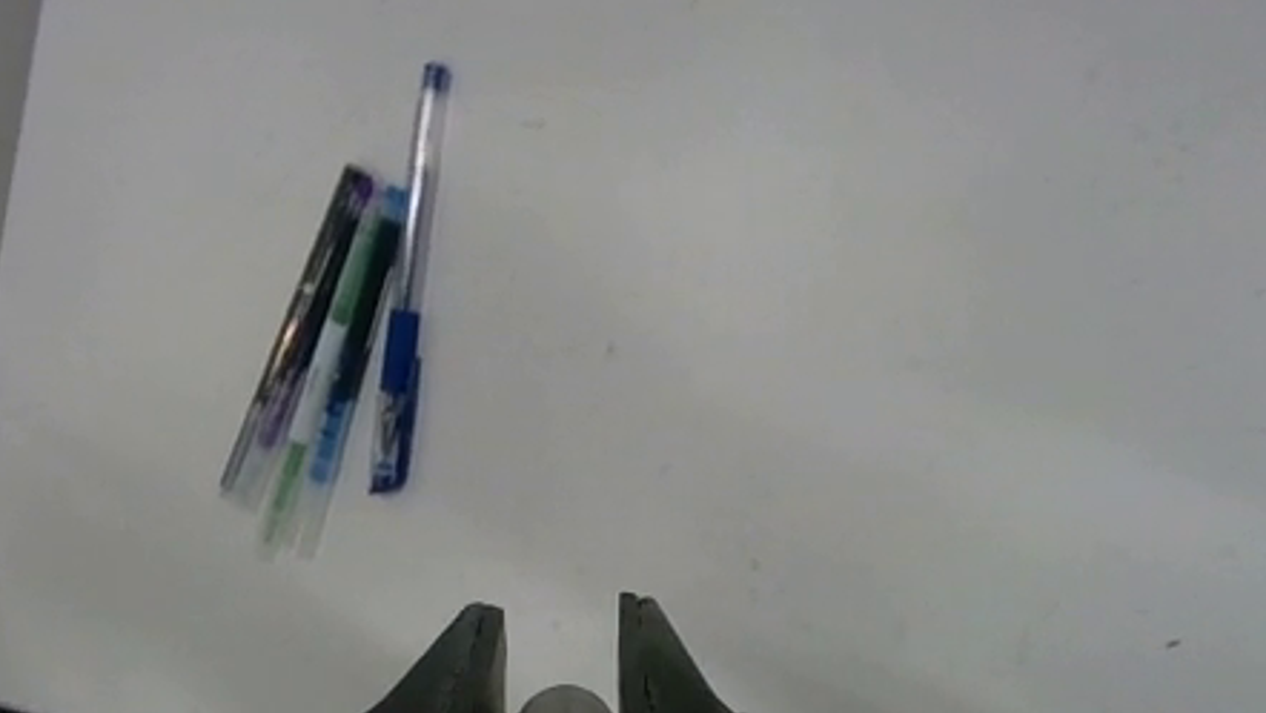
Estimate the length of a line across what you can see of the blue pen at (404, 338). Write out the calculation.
Physical size ≈ 14.7 cm
Edge pixels: (388, 492), (435, 65)
Apparent size = sqrt((435 - 388)^2 + (492 - 65)^2) = 430 px
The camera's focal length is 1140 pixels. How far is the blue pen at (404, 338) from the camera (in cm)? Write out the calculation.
Distance = focal length * physical size / apparent size = 1140 * 14.7 / 430 = 39.0 cm
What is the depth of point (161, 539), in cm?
49.9
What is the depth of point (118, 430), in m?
0.53
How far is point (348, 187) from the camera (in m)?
0.41
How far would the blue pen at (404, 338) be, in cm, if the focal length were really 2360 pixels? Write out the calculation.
Distance = focal length * physical size / apparent size = 2360 * 14.7 / 430 = 80.7 cm
